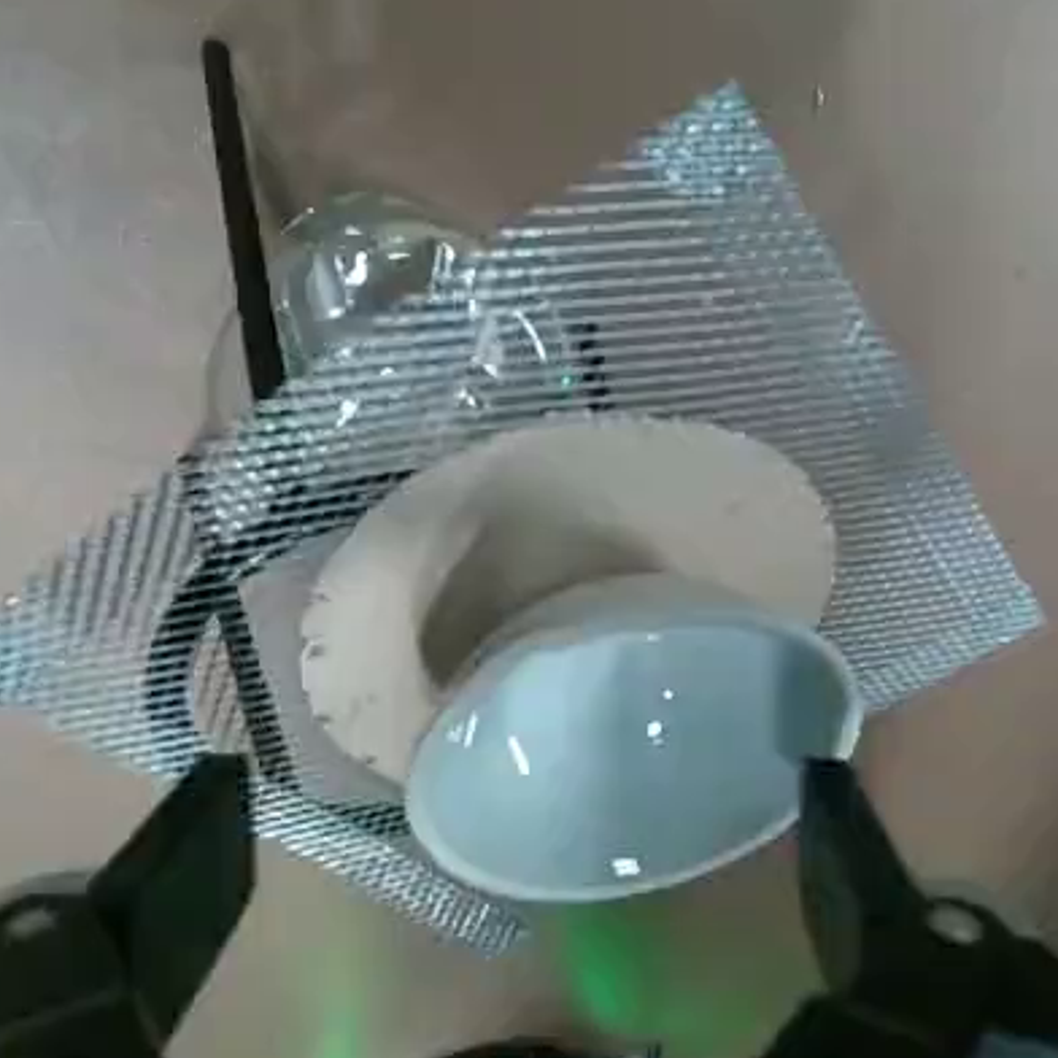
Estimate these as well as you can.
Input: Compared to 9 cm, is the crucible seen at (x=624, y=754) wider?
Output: no
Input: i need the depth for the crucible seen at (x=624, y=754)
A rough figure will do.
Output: The depth is 15 cm.
